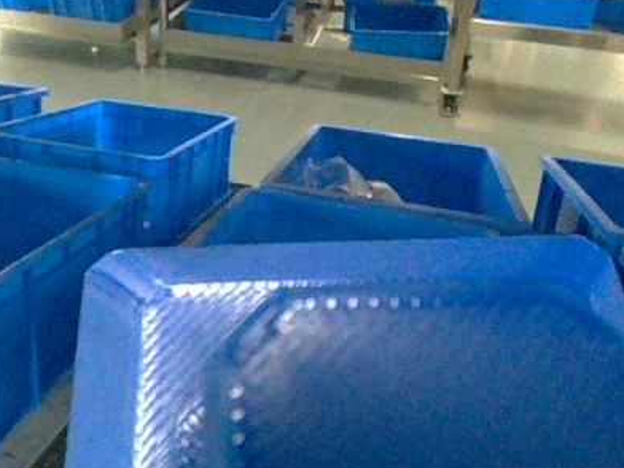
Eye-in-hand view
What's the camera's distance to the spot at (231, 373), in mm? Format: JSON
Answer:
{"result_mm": 100}
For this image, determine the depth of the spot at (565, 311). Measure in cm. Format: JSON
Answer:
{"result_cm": 11.0}
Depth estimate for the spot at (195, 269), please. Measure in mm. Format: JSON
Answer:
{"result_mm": 116}
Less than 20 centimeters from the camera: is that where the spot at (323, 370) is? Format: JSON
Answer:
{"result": true}
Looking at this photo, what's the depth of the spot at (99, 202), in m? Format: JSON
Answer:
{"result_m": 0.827}
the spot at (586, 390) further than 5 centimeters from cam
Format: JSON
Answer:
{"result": true}
